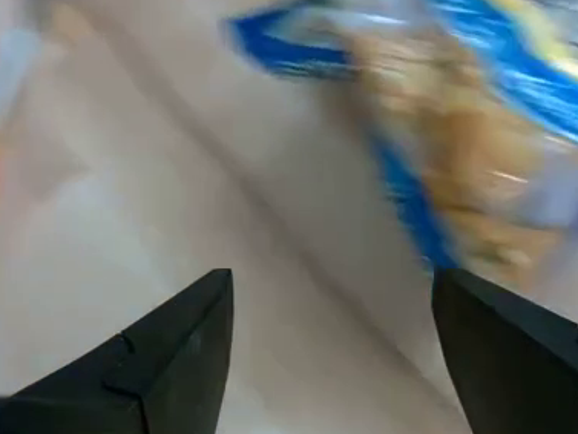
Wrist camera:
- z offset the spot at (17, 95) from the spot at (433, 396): 5 centimeters.
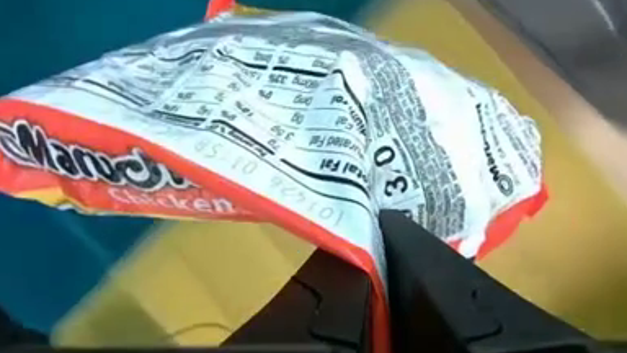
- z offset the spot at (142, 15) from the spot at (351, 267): 22 centimeters.
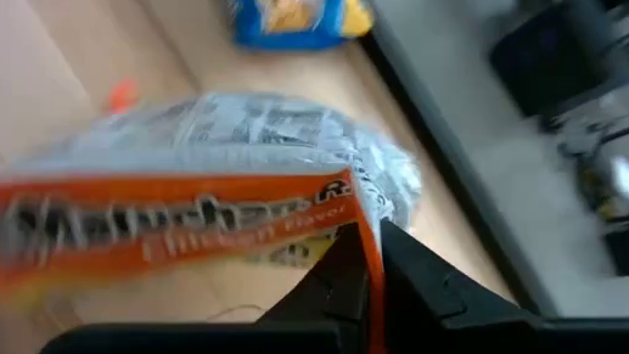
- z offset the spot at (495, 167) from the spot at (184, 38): 183 centimeters.
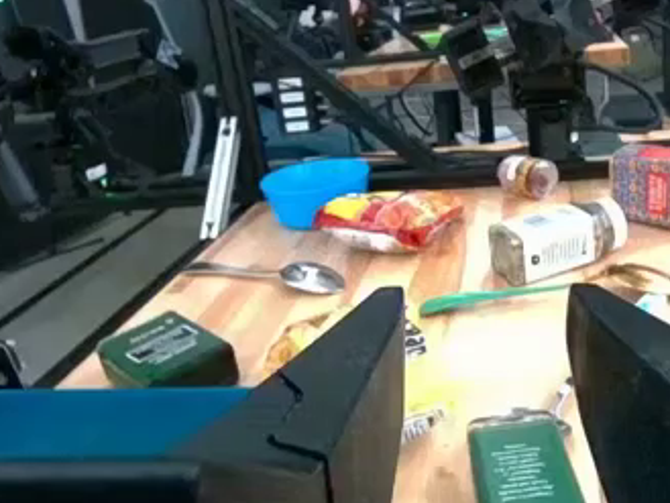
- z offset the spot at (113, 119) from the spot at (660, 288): 47 centimeters.
